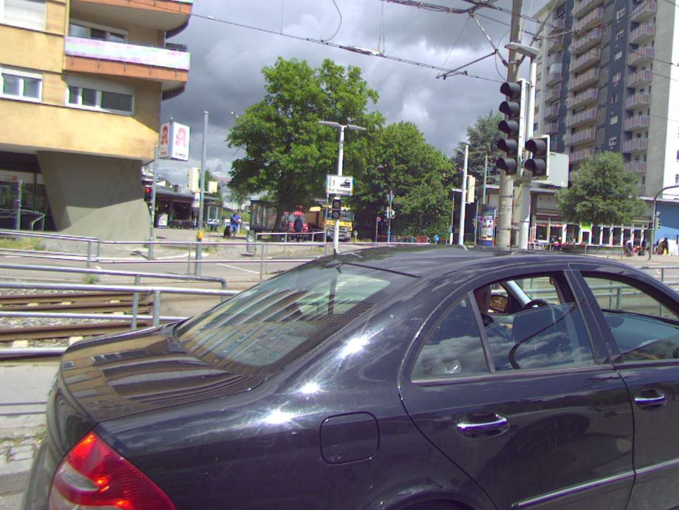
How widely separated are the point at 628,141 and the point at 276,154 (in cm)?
5394

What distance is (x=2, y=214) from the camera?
2619cm

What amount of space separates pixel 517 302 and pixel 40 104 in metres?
24.0

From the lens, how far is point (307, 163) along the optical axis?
93.6 ft

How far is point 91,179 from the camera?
24820 mm

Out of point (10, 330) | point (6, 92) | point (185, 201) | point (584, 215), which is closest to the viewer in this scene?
point (10, 330)

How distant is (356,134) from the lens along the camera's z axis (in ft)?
104

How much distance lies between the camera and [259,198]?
33.6 metres

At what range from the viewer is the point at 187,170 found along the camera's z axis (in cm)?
1460

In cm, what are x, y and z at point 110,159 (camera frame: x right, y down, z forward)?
(-1022, -414, 2509)

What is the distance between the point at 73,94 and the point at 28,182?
5.67 meters

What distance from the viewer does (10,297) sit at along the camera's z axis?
10.9 meters

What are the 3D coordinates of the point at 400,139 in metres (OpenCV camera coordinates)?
(7.29, -13.08, 62.59)

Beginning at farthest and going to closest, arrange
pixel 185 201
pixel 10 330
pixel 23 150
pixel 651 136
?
1. pixel 651 136
2. pixel 185 201
3. pixel 23 150
4. pixel 10 330

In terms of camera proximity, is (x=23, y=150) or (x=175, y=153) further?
(x=23, y=150)

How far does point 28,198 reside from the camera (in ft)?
87.5

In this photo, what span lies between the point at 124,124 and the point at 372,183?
45773 millimetres

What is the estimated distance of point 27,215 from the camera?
26.7 meters

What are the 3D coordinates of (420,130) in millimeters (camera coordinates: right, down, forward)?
(10171, -14858, 65575)

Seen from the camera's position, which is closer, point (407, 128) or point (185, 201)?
point (185, 201)

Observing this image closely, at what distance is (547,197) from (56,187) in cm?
4799

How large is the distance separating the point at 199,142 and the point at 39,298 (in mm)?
5588

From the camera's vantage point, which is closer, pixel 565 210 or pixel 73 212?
pixel 73 212
